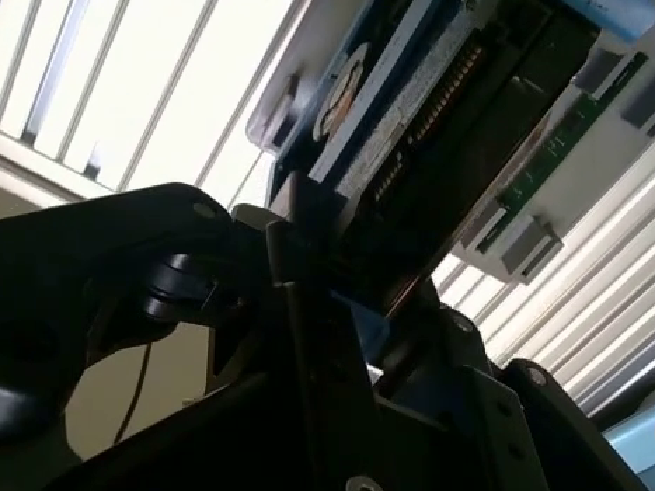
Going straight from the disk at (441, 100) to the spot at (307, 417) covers 7.1 cm.
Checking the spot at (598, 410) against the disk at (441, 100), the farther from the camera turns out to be the spot at (598, 410).
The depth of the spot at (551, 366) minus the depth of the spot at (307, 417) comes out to 34.9 cm.
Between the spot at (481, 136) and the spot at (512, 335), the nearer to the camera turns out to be the spot at (481, 136).
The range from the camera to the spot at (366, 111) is 14.4 cm.
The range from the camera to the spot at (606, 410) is 44.5 cm.
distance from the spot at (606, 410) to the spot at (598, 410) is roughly 0.7 cm
